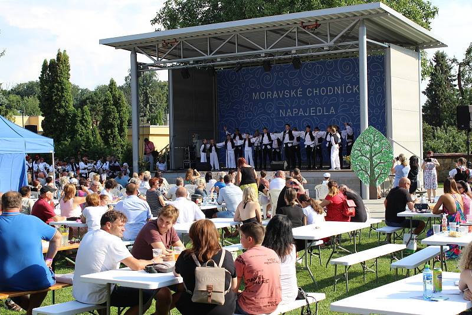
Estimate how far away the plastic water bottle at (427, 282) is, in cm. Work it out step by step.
Endpoints: (427, 264), (427, 300)
Real span ≈ 22.1 cm
Span in the image = 300 − 264 = 36 px
Focal length ≈ 630 px
Depth = focal length × real span / span in the image = 630 × 22.1 / 36 = 386.8 cm
